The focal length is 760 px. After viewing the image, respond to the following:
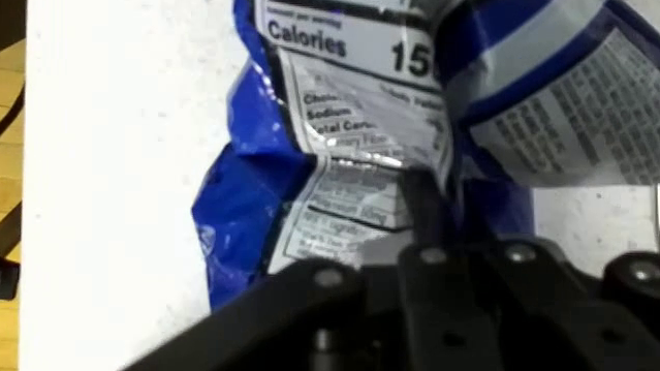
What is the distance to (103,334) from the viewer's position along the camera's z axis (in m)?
0.281

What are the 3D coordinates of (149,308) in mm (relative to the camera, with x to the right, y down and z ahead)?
(-67, 45, 278)

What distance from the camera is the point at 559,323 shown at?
0.340ft

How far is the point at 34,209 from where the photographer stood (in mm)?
263

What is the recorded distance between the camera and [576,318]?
105mm

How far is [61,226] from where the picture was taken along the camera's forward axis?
0.266 metres

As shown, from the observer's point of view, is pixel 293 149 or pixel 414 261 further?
pixel 293 149

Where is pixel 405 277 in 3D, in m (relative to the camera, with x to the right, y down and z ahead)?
(0.012, 0.015, 0.123)

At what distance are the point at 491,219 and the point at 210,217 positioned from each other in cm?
6.2

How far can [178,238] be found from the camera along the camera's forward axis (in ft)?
0.883

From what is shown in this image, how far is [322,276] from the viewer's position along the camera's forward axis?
12.1cm

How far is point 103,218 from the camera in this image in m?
0.265

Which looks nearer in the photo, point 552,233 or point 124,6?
point 124,6

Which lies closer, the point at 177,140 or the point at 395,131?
the point at 395,131

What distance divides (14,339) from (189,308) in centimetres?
119.0

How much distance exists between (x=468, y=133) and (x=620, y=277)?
0.047 meters

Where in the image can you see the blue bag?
(353, 37)

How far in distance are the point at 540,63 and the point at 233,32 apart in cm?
12.1
